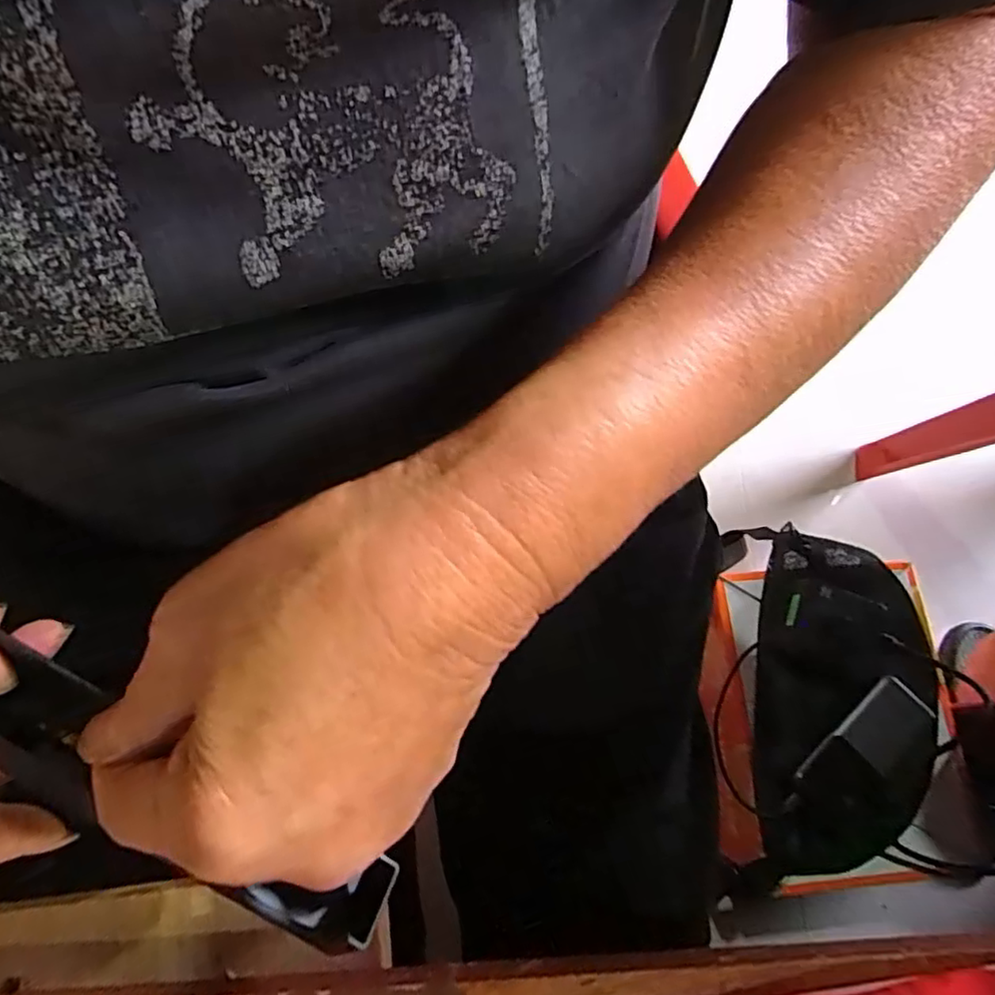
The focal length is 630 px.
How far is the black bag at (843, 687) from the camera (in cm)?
56.1
